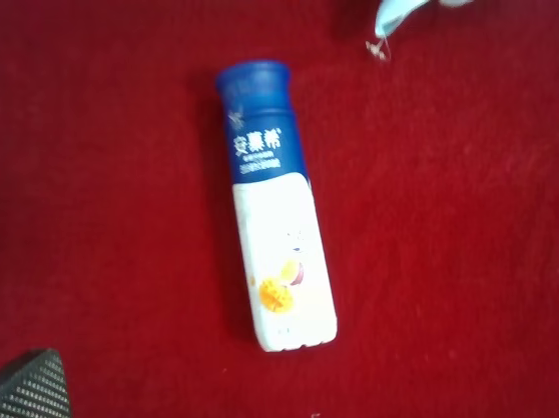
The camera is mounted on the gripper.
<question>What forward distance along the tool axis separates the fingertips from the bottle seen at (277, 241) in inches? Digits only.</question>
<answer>8.9</answer>
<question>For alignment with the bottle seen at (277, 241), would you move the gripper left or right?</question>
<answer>left</answer>
